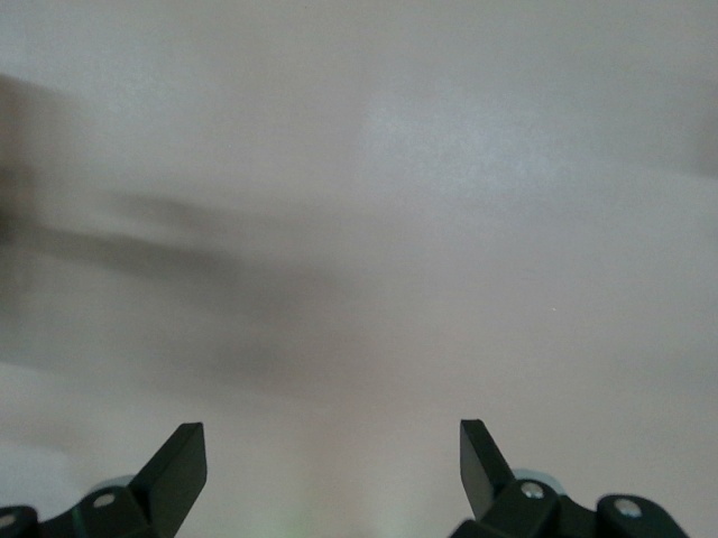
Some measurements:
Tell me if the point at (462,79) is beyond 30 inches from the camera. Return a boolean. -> False
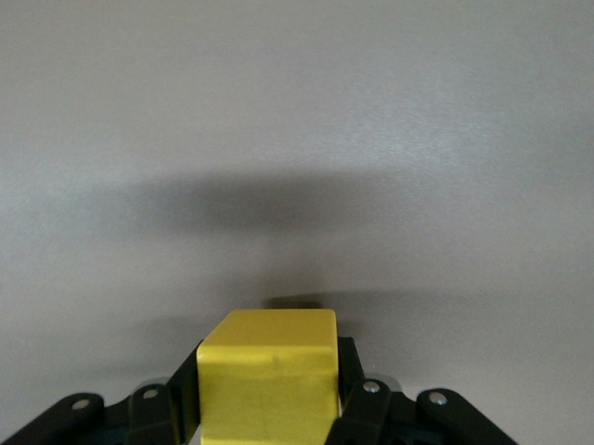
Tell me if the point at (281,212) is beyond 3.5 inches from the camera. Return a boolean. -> True
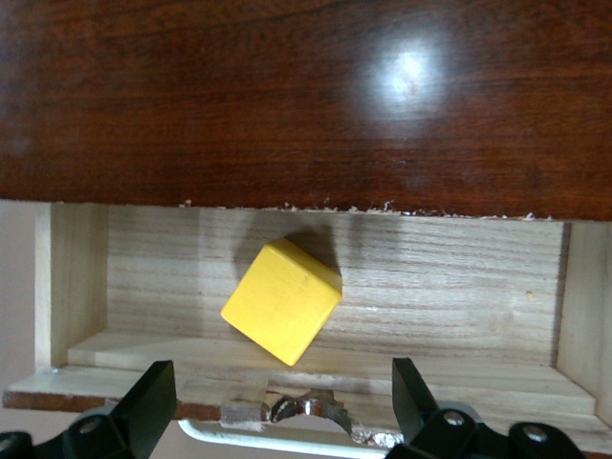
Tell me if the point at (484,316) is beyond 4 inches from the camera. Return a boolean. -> True
